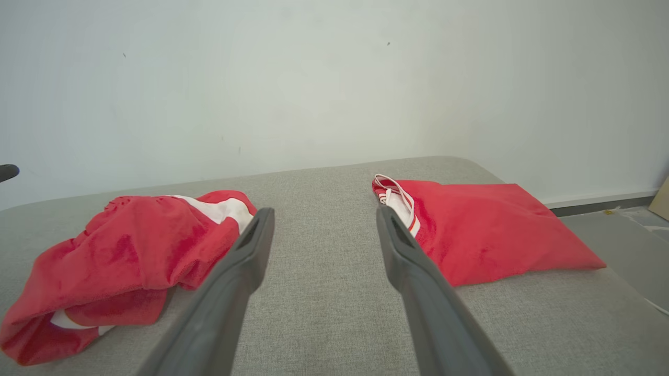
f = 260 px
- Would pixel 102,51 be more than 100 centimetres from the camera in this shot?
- No.
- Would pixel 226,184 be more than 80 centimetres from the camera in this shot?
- No.
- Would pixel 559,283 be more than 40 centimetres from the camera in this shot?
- No.
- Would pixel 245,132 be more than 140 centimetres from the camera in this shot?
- No.
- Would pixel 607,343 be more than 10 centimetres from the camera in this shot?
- Yes.
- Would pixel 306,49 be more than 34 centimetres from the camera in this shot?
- Yes.
